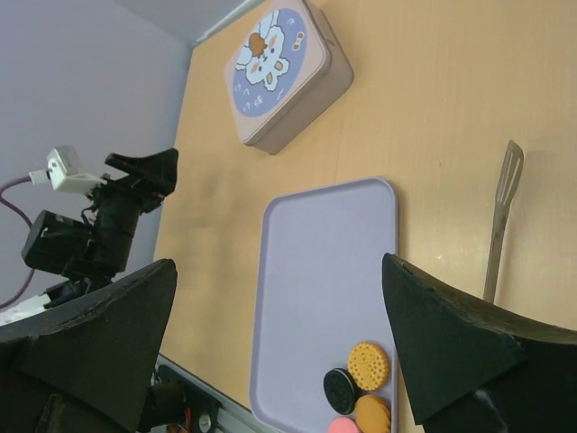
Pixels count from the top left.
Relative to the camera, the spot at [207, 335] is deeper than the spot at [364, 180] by 18 centimeters.
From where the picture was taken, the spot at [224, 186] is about 66 centimeters away.
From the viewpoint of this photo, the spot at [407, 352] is 12 centimeters away.
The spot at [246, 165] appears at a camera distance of 62 centimeters.
